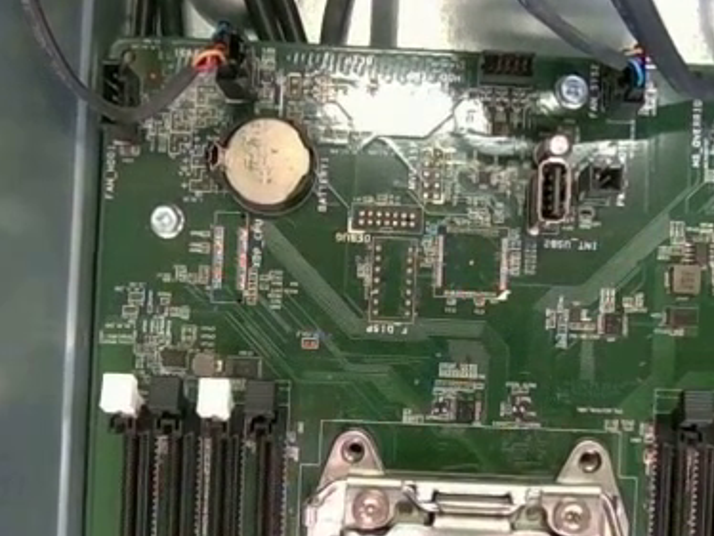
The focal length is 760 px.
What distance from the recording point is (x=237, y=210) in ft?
0.605

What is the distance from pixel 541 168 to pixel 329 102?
0.053m

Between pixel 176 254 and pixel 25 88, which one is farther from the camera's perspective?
pixel 176 254

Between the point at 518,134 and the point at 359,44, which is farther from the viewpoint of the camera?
the point at 359,44

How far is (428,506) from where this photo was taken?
0.551 ft

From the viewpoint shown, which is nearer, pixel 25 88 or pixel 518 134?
pixel 25 88

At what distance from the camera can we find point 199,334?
18.2cm

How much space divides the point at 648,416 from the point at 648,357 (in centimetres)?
1.4

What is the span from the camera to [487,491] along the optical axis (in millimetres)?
168

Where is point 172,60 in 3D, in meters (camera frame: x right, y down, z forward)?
(-0.043, -0.049, 0.189)

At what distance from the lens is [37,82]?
164 mm

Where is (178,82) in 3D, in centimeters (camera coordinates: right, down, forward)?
(-3.8, -3.9, 17.0)

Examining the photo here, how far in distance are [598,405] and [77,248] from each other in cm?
12.6

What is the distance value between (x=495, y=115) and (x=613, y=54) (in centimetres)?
3.6

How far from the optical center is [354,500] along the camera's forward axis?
169 mm

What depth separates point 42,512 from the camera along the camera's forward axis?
165mm

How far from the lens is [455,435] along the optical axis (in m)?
0.175

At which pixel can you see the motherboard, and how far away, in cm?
(441, 268), 18.0 cm
